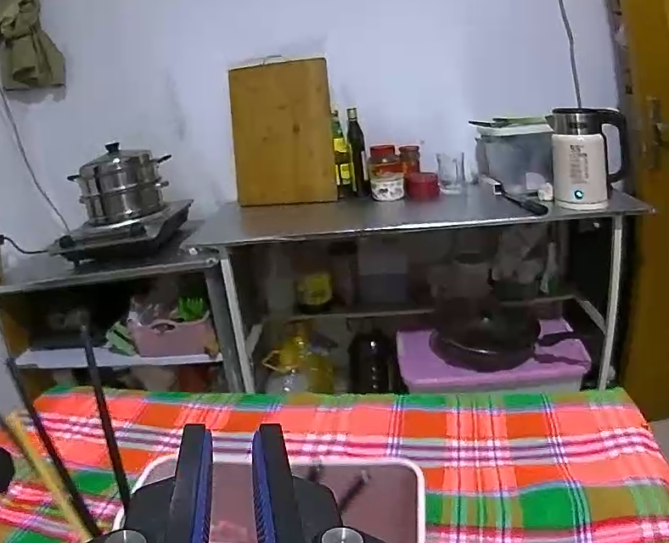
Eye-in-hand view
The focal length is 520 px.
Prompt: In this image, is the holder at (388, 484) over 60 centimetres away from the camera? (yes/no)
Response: no

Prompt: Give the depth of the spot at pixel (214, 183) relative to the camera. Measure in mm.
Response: Its depth is about 1664 millimetres.

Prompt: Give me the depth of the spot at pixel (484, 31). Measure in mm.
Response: It's 1470 millimetres away.

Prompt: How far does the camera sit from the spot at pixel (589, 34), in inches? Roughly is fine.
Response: It's about 57 inches away.

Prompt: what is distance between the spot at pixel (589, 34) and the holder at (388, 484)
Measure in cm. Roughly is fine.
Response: Roughly 170 centimetres.

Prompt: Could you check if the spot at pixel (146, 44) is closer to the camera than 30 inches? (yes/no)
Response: no

